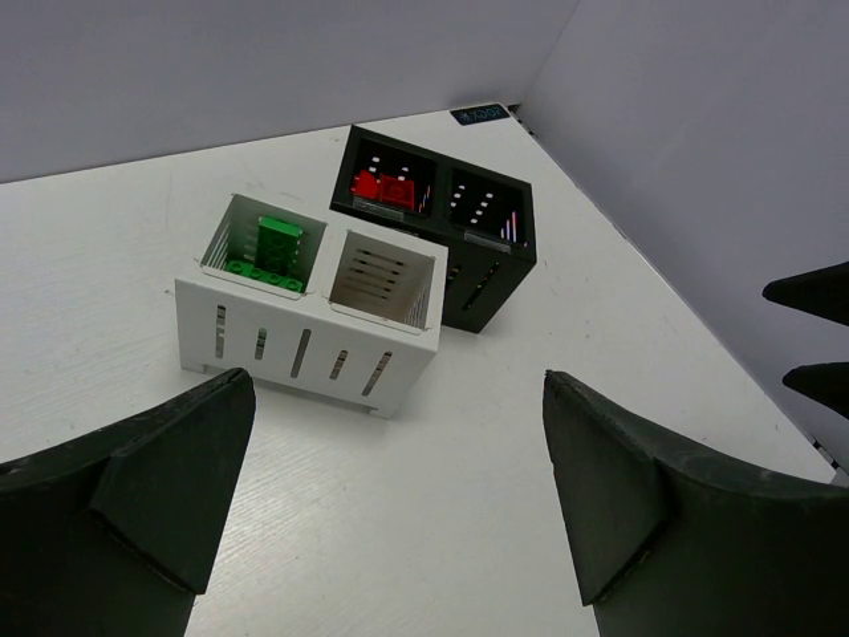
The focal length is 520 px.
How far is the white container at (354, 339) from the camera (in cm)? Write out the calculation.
True size ≈ 18.3 cm
Opposite edges: (184, 271), (438, 333)
Size in pixels = √((438 - 184)² + (333 - 271)²) = 261 px
Depth = focal length · true size / size in pixels = 520 · 18.3 / 261 = 36.5 cm
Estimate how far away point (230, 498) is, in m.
0.132
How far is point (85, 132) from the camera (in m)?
0.493
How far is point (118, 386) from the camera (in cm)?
42.3
